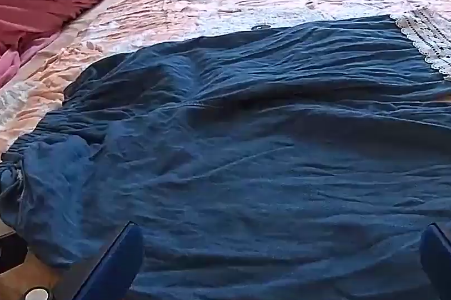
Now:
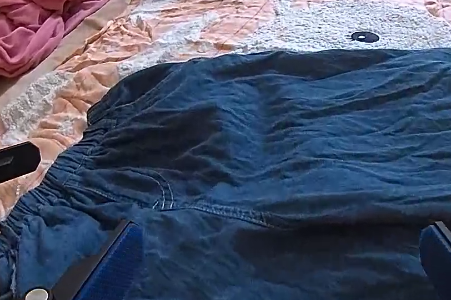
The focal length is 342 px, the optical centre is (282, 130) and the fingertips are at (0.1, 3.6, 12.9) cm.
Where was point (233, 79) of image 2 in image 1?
[172, 54]
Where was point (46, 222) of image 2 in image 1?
[45, 141]
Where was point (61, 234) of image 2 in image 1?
[57, 146]
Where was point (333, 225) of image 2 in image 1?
[244, 100]
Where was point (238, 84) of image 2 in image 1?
[176, 55]
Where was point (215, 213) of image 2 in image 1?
[170, 108]
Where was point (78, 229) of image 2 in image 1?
[69, 143]
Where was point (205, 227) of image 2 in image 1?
[164, 115]
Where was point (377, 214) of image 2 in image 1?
[272, 88]
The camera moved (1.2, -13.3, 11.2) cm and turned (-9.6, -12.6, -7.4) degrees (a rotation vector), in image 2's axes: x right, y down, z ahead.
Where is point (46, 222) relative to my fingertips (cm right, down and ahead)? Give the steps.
In image 1: (45, 141)
Lens distortion: too large to triangulate
Depth by eye ≈ 20.8 cm
Right of the camera ≈ -18.0 cm
Down from the camera ≈ 7.0 cm
Offset = (right, down, depth) − fingertips = (-18.0, 7.0, 20.8) − (0.1, 3.6, 12.9) = (-18.1, 3.4, 7.9) cm
Is that point where the fingertips would close? no
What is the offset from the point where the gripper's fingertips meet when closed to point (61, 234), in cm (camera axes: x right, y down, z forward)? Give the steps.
In image 1: (57, 146)
Lens distortion: too large to triangulate
Depth by eye ≈ 19.6 cm
Right of the camera ≈ -15.6 cm
Down from the camera ≈ 7.3 cm
Offset = (right, down, depth) − fingertips = (-15.6, 7.3, 19.6) − (0.1, 3.6, 12.9) = (-15.7, 3.7, 6.7) cm
Is that point where the fingertips would close? no
